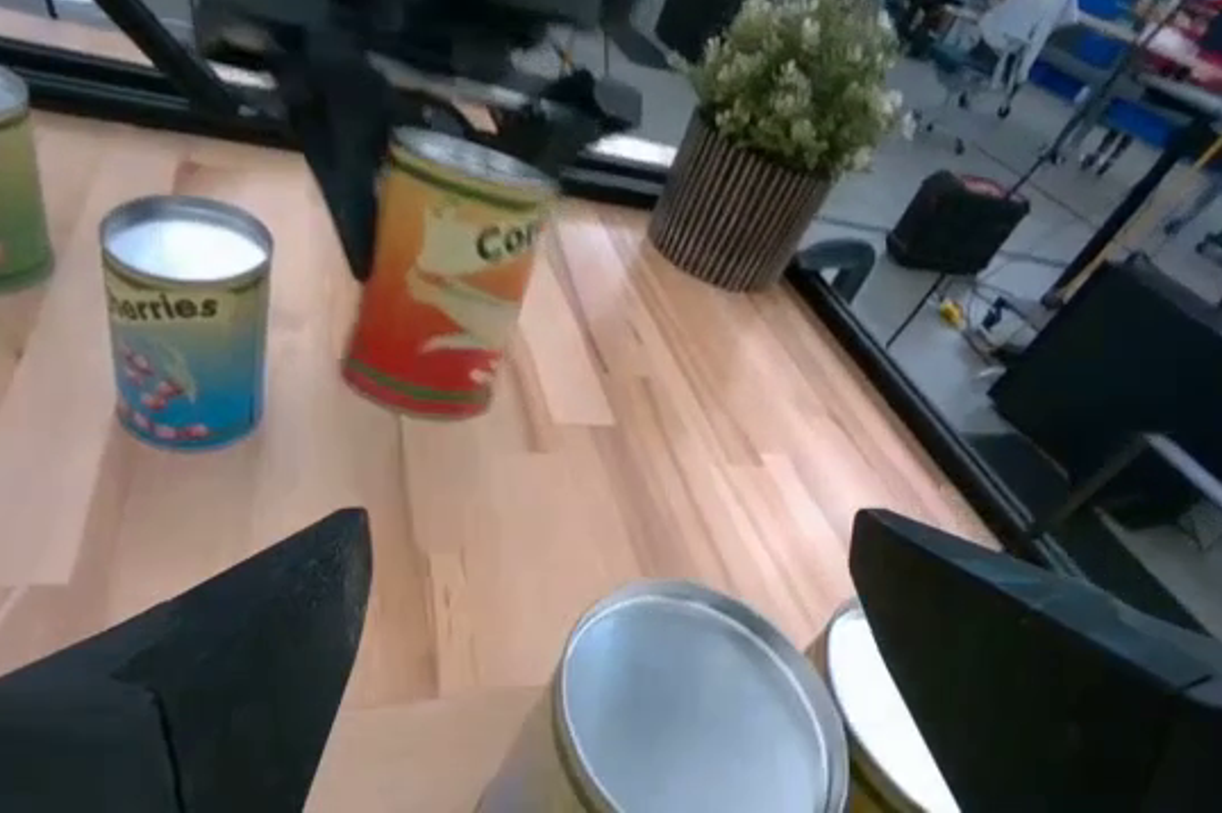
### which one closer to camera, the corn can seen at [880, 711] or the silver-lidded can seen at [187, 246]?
The corn can.

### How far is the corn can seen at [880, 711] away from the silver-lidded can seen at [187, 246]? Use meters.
0.300 meters.

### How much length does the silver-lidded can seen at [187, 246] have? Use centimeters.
11.4 centimeters.

